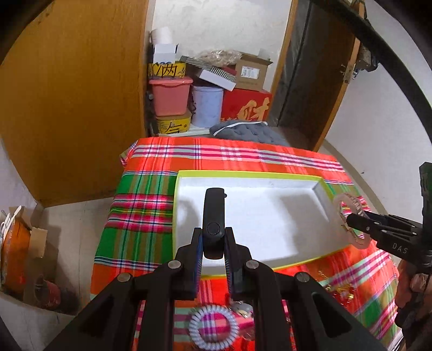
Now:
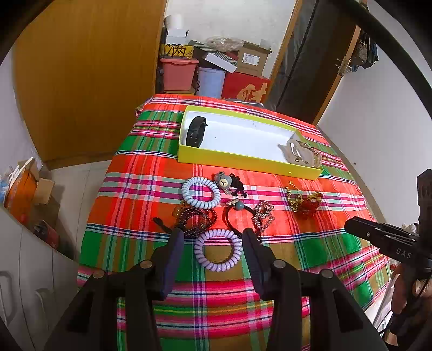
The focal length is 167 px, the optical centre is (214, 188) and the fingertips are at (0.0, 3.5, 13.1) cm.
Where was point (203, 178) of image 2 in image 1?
[215, 306]
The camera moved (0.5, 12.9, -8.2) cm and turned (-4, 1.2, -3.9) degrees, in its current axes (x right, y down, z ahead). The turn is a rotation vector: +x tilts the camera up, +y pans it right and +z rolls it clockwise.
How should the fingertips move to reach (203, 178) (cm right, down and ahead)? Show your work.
Same point in image 1: (215, 306)
Lens distortion: too large to triangulate
Estimated depth ~ 23.4 cm
Right of the camera = (x - centre x) * depth / focal length = (203 - 214) * 23.4 / 167 = -1.5 cm
Down from the camera = (y - centre y) * depth / focal length = (178 - 188) * 23.4 / 167 = -1.4 cm
From the fingertips = (right, down, depth) - fingertips = (-1.5, -1.4, 23.4) - (0.0, 3.5, 13.1) = (-1.5, -4.9, 10.3) cm
Is that point where the fingertips would close? no
